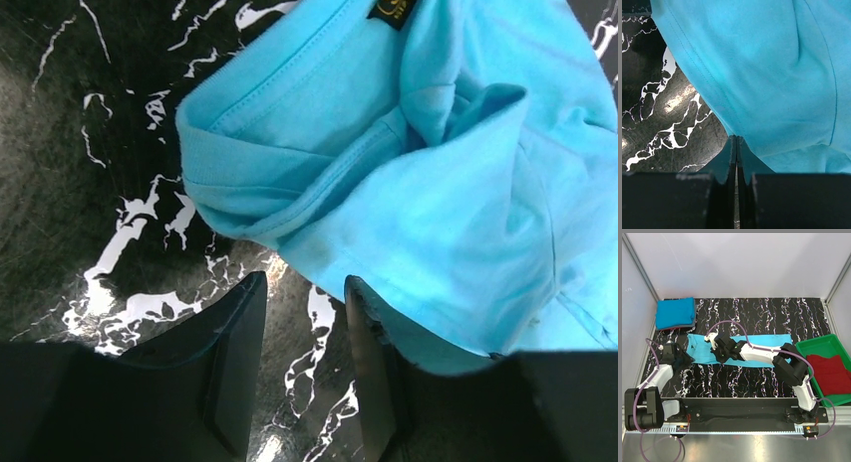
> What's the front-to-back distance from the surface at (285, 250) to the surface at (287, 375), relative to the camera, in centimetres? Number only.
4.5
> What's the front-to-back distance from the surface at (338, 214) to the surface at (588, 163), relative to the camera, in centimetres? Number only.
8.4
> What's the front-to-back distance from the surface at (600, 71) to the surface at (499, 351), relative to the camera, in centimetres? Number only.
3.4
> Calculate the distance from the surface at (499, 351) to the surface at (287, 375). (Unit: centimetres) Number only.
13.8
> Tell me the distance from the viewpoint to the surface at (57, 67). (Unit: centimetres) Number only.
11.2
